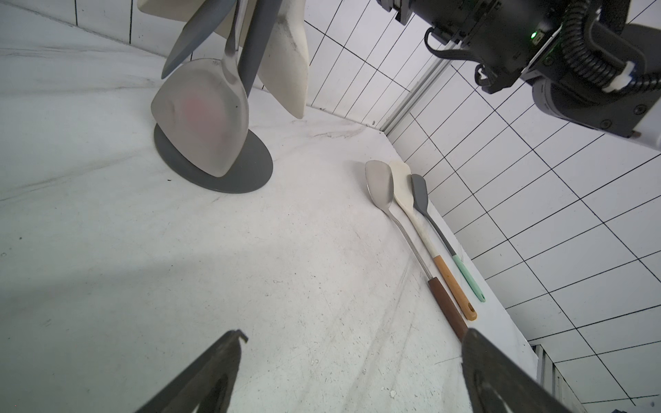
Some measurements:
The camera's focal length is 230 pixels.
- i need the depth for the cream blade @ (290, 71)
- Roughly 9.8 inches
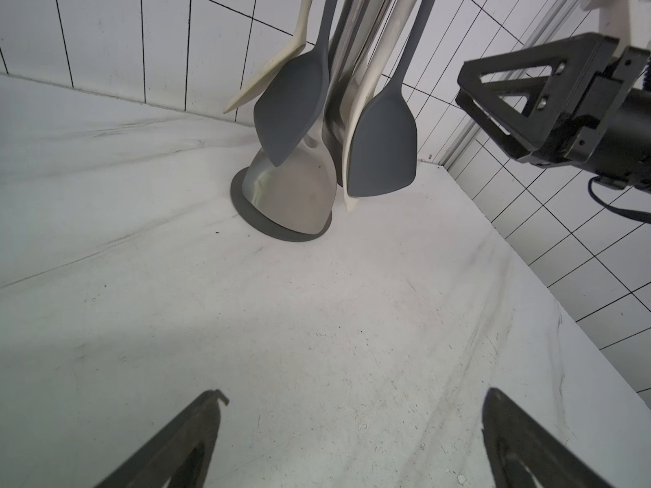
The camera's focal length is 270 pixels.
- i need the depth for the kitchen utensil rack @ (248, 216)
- Roughly 13.0 inches
